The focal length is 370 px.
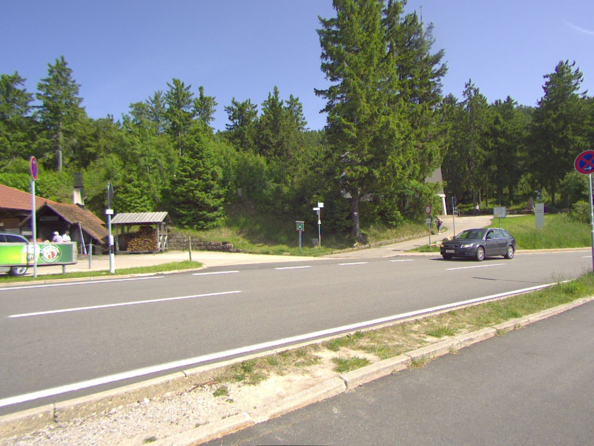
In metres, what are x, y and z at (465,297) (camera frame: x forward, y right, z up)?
(7.24, 3.32, -1.42)

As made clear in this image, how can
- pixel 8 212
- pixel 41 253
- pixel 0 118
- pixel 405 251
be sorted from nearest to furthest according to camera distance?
pixel 41 253
pixel 405 251
pixel 8 212
pixel 0 118

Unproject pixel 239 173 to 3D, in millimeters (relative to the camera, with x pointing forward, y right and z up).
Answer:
(31727, -5007, 4165)

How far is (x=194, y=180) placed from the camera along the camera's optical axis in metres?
28.5

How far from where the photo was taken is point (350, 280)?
30.8 feet

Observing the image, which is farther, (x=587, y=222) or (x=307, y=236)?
(x=587, y=222)

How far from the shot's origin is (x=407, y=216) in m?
33.0

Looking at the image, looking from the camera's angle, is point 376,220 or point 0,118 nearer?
point 376,220

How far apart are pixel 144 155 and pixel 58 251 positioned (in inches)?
858

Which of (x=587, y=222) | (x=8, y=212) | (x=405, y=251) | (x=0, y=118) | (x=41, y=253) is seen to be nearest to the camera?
(x=41, y=253)

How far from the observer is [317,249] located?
24.3 metres

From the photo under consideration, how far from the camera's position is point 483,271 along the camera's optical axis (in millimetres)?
11269

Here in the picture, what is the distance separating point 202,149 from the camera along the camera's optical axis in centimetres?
3047

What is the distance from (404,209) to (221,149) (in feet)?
59.8

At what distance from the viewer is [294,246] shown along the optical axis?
25.1 m

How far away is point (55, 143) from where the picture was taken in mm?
56398

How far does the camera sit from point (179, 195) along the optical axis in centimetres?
2869

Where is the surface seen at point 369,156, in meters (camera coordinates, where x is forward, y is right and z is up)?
(25.65, 5.10, 4.46)

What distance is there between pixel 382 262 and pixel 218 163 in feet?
76.5

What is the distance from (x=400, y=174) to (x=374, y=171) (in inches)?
72.0

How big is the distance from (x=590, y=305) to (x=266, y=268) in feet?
27.0

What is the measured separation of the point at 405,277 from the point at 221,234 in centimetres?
2058

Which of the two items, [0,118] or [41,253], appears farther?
[0,118]
